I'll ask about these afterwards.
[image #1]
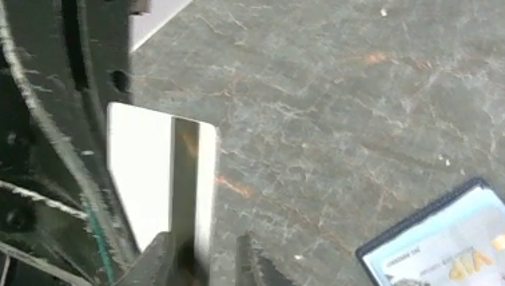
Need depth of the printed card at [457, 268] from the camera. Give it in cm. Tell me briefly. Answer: About 37.9cm.
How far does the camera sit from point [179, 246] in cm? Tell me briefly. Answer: Looks like 14.8cm.
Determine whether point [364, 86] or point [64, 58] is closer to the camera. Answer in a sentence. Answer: That's point [64, 58].
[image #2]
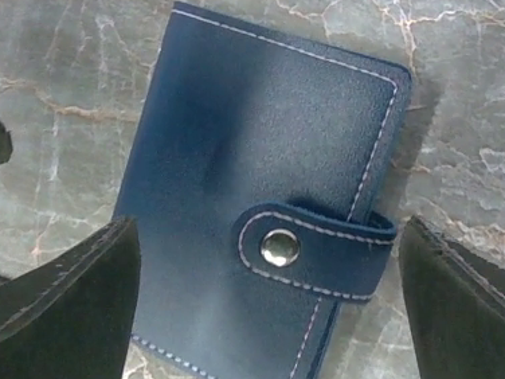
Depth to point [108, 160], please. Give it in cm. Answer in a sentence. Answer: I'd say 20.0cm.
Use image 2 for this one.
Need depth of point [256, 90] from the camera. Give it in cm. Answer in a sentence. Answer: It's roughly 15.9cm from the lens.
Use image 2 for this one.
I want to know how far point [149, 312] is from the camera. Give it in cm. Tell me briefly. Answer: 18.0cm.
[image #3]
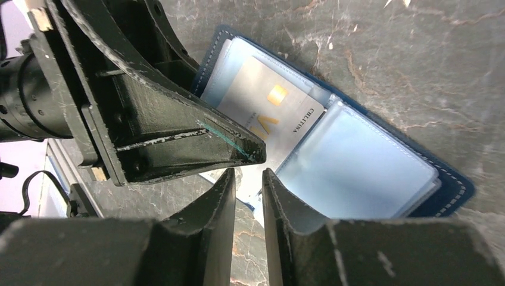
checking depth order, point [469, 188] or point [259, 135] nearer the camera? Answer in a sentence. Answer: Point [469, 188] is closest.
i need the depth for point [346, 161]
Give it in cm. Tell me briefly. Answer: 13.7cm.
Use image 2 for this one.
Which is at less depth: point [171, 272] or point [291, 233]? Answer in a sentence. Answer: That's point [291, 233].
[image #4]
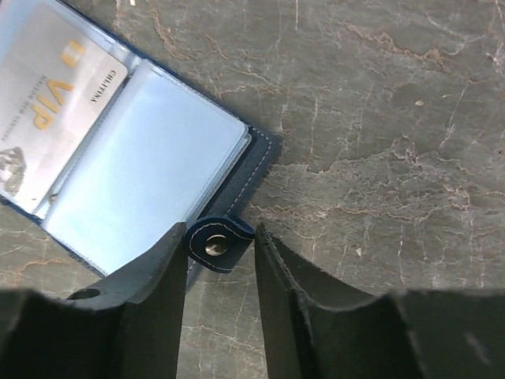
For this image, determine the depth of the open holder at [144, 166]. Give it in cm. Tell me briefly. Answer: 15.6cm, roughly.
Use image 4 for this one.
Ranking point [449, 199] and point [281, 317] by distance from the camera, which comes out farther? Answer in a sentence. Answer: I'd go with point [449, 199].
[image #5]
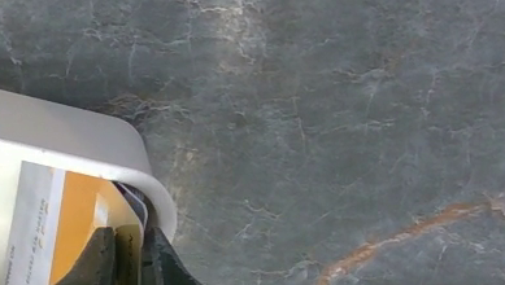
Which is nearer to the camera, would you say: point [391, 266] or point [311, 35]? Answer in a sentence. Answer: Point [311, 35] is nearer the lens.
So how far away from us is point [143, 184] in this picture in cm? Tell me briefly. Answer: Maybe 14.4cm.
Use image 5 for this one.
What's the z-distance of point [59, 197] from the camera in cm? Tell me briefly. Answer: Looks like 18.2cm.
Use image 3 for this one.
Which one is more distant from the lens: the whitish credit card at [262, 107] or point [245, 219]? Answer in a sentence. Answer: Point [245, 219], it's more distant.
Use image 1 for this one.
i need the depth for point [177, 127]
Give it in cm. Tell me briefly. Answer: Close to 14.9cm.
